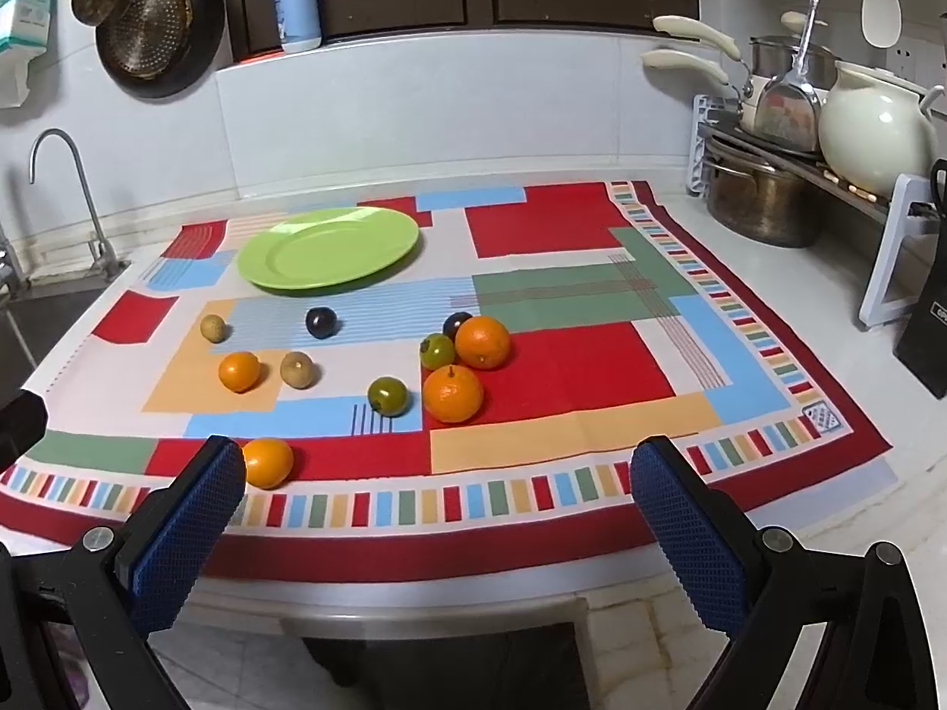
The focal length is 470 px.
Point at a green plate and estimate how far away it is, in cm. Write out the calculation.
Location: (323, 248)
Edges: (237, 263), (418, 232)
Span in the image = sqrt((418 - 237)^2 + (263 - 232)^2) = 184 px
Physical span: about 21.7 cm
Distance from the camera = focal length * physical span / span in the image = 470 * 21.7 / 184 = 55.4 cm
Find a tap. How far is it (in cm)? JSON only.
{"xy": [108, 265], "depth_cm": 59.3}
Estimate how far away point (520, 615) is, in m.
0.192
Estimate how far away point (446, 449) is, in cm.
28.9
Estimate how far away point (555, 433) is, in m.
0.293
